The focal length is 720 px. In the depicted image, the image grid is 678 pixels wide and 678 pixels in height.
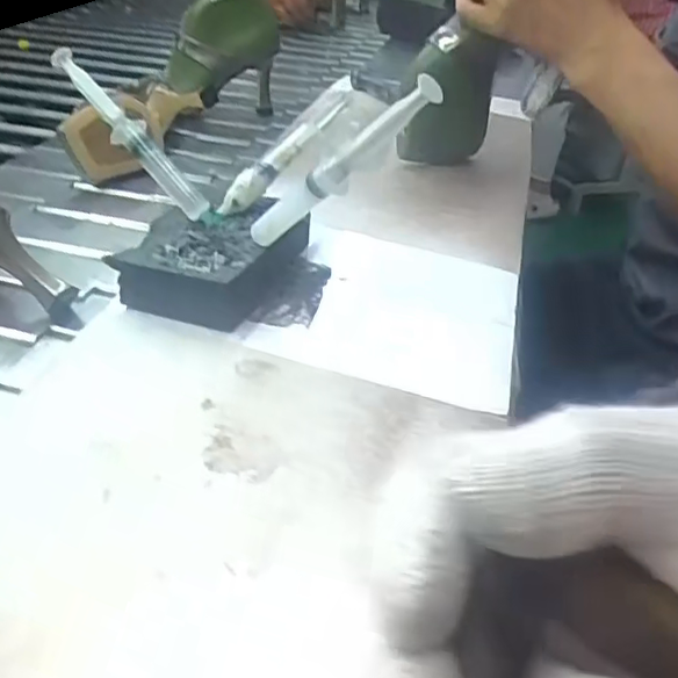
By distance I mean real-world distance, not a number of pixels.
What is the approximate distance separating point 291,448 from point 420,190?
37.2 cm

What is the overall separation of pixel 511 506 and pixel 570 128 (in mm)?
2858

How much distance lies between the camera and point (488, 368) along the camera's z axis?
2.121 feet

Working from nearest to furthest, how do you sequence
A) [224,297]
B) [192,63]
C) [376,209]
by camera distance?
[224,297] → [376,209] → [192,63]

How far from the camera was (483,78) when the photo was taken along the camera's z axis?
684 mm

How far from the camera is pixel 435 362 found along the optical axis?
2.189 feet

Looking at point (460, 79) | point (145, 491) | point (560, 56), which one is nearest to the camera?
point (145, 491)

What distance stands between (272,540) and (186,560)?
0.036m

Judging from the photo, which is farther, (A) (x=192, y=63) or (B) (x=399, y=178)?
(A) (x=192, y=63)

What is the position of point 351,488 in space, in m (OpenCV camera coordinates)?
(0.006, 0.069, 0.331)

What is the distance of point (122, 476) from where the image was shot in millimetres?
326

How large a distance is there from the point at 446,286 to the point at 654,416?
405 mm

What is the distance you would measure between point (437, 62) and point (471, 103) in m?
0.063

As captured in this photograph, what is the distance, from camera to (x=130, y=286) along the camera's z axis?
0.438 m

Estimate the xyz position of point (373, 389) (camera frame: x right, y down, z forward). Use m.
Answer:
(0.019, 0.027, 0.390)

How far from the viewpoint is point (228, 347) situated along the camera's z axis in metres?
0.416

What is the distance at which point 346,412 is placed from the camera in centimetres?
37.3

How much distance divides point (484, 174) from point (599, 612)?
564 millimetres

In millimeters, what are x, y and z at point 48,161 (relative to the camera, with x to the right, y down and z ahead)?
(-320, -195, 789)

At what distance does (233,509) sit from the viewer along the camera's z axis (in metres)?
0.316

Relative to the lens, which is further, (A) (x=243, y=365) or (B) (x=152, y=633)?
(A) (x=243, y=365)

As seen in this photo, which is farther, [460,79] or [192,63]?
[192,63]

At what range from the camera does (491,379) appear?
65.6 centimetres
